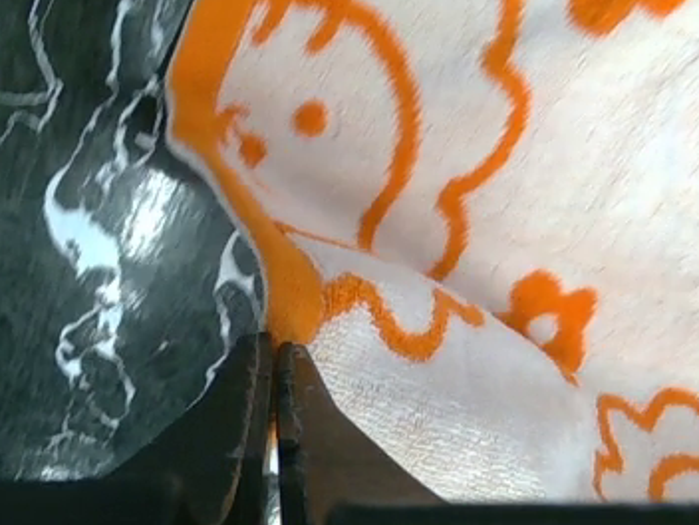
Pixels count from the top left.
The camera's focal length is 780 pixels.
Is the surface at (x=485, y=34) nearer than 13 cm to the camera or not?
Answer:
no
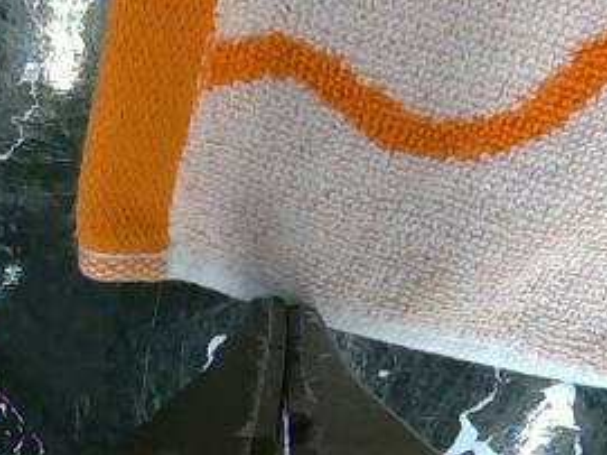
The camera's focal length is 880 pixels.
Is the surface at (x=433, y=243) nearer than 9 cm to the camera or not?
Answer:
no
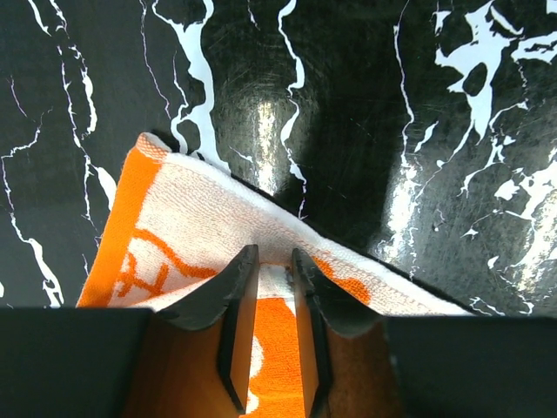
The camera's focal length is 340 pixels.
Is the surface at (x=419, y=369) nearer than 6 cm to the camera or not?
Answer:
yes
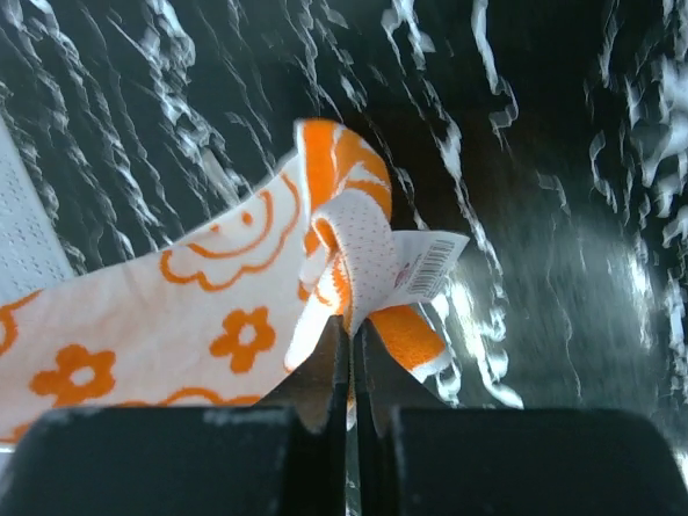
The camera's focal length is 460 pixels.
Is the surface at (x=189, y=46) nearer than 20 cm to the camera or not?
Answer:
no
